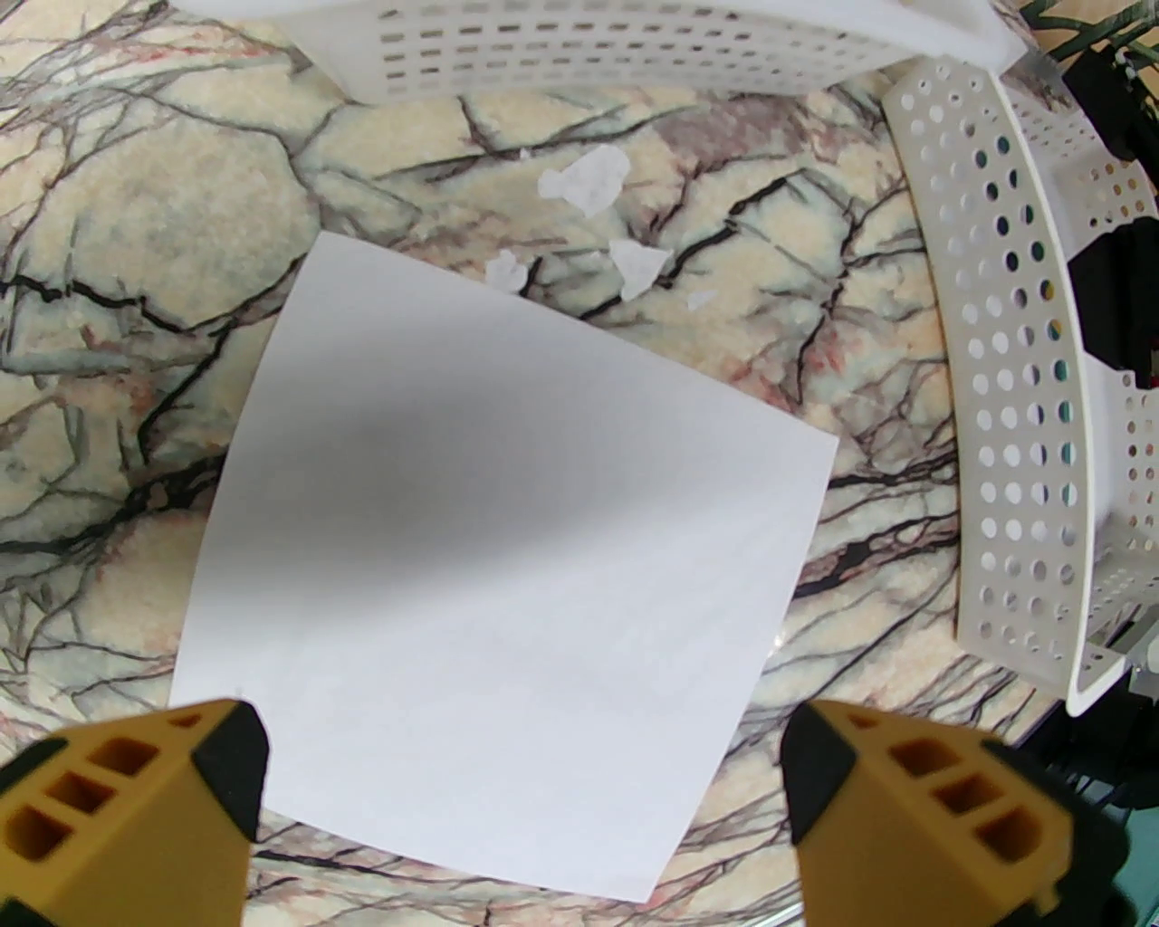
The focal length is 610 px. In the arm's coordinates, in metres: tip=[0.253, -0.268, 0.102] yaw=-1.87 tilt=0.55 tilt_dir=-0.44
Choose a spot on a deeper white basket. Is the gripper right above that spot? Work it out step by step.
Deeper white basket: pixel (384, 50)
Going straight down, the gripper lands at: (469, 613)
Offset right in the picture ≈ -0.031 m
Offset up in the picture ≈ 0.167 m
Picture right, in the arm's axes = (cos(yaw), sin(yaw)) = (cos(-1.87), sin(-1.87)) = (-0.295, -0.956)
Picture up, in the arm's axes = (-sin(yaw), cos(yaw)) = (0.956, -0.295)
Move = offset right · picture right + offset up · picture up = -0.031 · (-0.295, -0.956) + 0.167 · (0.956, -0.295) = (0.169, -0.020) m
Goal = tip + move = (0.253, -0.268) + (0.169, -0.020) = (0.422, -0.288) m
Length of the move = √(0.169² + (-0.020)²) = 0.170 m
Lined up (within 0.02 m)? 0.170 ≥ 0.02, so no
